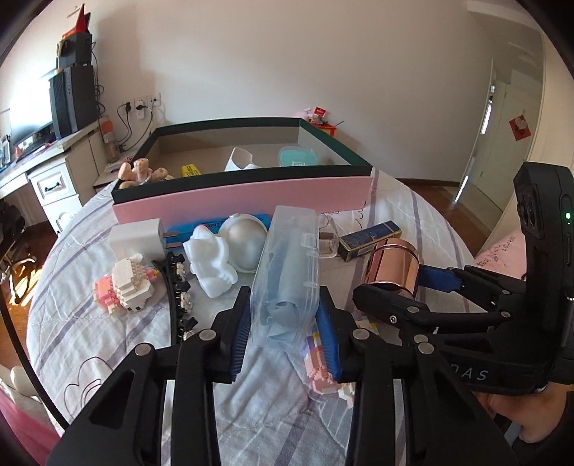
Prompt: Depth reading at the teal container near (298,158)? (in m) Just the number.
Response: 0.272

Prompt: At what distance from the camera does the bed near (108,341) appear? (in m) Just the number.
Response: 0.109

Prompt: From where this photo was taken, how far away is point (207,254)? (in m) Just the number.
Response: 0.139

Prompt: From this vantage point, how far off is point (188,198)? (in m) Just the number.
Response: 0.186

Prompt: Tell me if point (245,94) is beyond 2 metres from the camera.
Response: No.

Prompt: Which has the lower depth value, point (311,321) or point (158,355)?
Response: point (158,355)

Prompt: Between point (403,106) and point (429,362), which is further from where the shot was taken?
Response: point (403,106)

